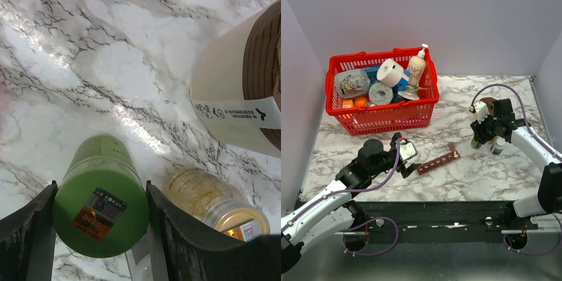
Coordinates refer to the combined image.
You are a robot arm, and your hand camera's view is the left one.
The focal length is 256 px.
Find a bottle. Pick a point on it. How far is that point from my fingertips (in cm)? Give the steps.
Where the fingertips would meet: pixel (103, 191), depth: about 14.9 cm
Bottle: pixel (92, 170), depth: about 12.2 cm
Forward = object depth - fingertip depth = 12.2 - 14.9 = -2.7 cm
Right of the fingertips: about -0.4 cm
Down from the fingertips: about -1.3 cm
Total distance = sqrt(forward^2 + right^2 + down^2) = sqrt((-2.7)^2 + (-0.4)^2 + (-1.3)^2) = 3.0 cm
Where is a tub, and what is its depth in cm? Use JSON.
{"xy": [229, 84], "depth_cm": 16.6}
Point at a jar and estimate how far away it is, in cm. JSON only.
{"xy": [203, 192], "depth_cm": 19.4}
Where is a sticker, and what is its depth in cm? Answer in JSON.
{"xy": [101, 213], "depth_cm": 12.6}
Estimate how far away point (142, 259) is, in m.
0.195
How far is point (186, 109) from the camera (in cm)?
23.7
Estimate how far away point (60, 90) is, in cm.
22.4
